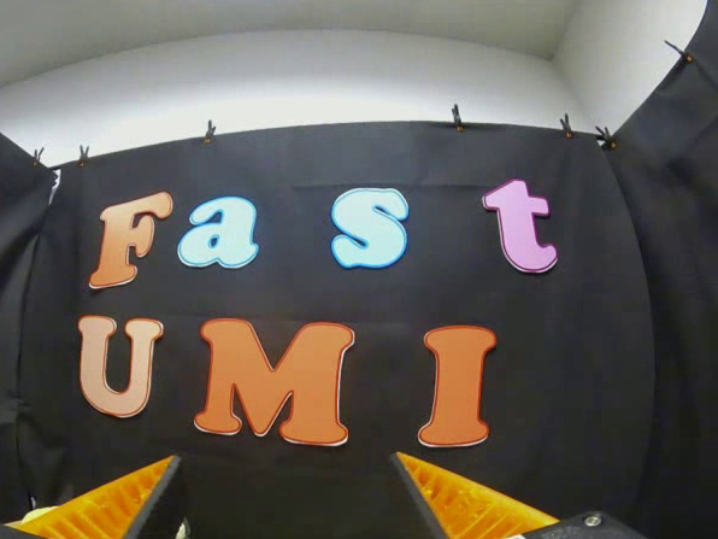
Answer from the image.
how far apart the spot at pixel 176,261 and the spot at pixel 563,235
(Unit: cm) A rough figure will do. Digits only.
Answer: 105
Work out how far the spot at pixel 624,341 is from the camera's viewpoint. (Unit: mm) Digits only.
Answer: 838
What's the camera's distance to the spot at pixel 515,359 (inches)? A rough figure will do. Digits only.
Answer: 33
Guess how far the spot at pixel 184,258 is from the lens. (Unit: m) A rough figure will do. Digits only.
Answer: 1.01
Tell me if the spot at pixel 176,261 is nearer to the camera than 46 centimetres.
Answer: No
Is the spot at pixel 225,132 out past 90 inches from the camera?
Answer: No
